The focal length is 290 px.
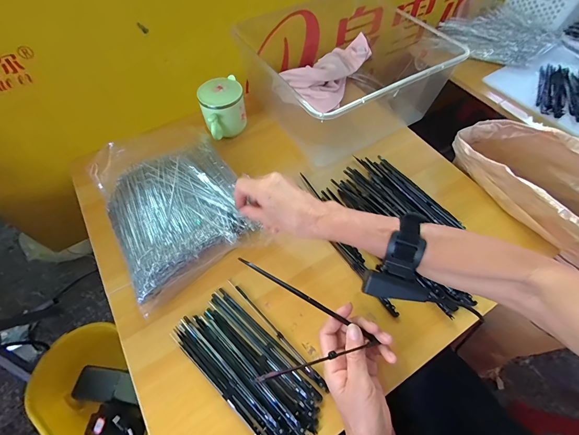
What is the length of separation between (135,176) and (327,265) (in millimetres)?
315

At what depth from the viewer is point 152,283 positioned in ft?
1.249

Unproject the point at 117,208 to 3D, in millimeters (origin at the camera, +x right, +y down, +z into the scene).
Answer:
(-252, -13, 433)

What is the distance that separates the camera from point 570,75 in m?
0.721

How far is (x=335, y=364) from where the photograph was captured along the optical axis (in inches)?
12.75

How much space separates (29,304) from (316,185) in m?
1.029

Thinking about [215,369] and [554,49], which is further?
[554,49]

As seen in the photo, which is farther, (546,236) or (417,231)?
(546,236)

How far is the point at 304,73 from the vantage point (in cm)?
59.8

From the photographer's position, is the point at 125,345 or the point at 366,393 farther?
the point at 125,345

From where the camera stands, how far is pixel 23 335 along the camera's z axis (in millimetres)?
880

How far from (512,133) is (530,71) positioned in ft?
1.076

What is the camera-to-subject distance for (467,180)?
0.521m

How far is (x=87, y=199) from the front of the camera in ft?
1.624

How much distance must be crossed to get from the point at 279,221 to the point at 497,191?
37.6cm

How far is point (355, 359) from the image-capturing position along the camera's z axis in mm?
315

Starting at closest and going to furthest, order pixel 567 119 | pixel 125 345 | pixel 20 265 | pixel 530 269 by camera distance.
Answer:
pixel 530 269 < pixel 125 345 < pixel 567 119 < pixel 20 265

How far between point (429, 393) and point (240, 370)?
0.285 metres

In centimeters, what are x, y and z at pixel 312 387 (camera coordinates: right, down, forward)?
(2.7, 20.1, 34.9)

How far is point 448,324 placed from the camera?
38.6 centimetres

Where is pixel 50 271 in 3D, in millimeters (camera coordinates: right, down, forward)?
(-839, 190, 1034)

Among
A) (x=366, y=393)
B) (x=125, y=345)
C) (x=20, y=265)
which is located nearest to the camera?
(x=366, y=393)

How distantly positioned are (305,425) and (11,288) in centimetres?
112.1
